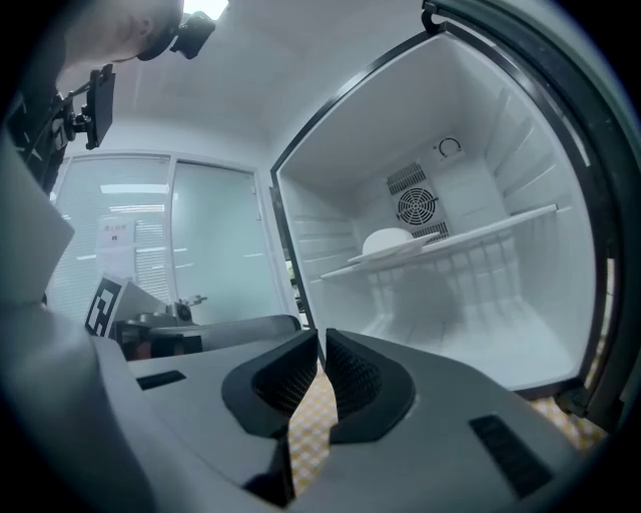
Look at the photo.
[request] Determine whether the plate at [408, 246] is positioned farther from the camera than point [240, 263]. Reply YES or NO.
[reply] NO
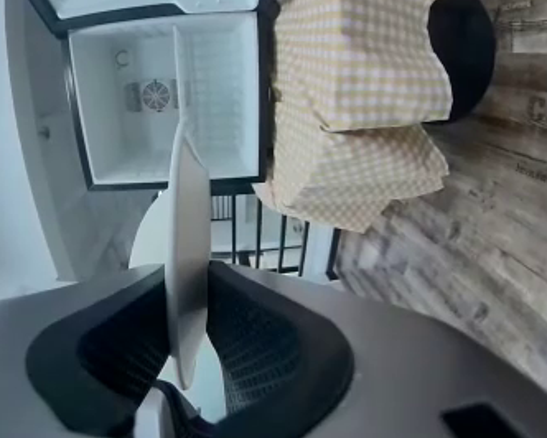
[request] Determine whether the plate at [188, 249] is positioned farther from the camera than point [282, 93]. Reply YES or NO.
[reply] NO
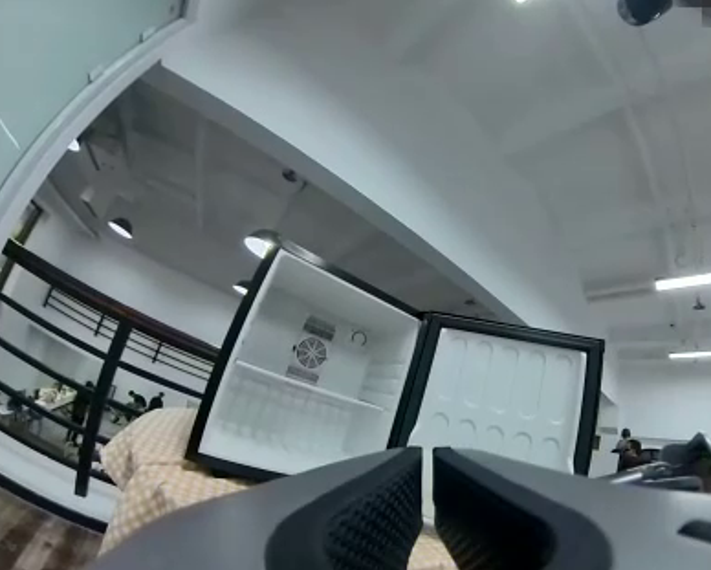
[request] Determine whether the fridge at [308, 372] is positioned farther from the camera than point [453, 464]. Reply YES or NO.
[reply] YES
